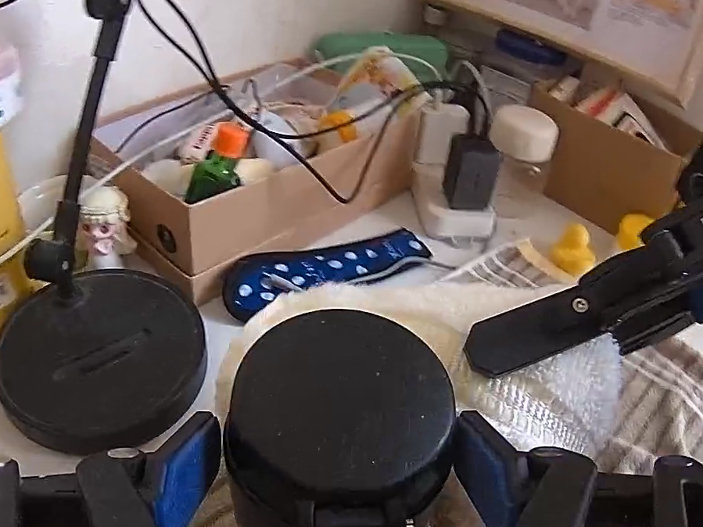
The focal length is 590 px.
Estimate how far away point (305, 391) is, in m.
0.12
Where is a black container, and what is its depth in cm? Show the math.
Position in the image: (341, 416)
Edges: (224, 446), (450, 451)
Apparent size = √((450 − 224)² + (451 − 446)²) = 226 px
Physical size ≈ 4.7 cm
Depth = focal length × physical size ÷ apparent size = 590 × 4.7 ÷ 226 = 12.3 cm
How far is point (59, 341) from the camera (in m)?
0.37
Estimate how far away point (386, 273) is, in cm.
48.8
